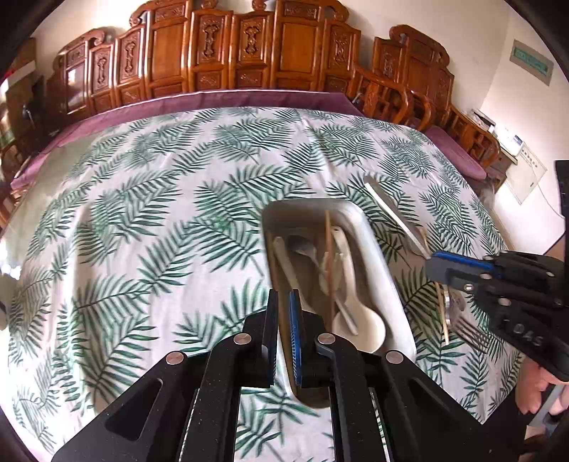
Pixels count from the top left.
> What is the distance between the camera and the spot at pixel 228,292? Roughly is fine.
23 cm.
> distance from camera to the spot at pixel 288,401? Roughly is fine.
17 cm.
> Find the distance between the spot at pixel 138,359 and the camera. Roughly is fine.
17 cm.
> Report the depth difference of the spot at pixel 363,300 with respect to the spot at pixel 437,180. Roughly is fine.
-20 cm.
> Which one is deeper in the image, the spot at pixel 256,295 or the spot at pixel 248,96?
The spot at pixel 248,96.
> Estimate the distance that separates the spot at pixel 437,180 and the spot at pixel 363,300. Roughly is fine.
42 cm.
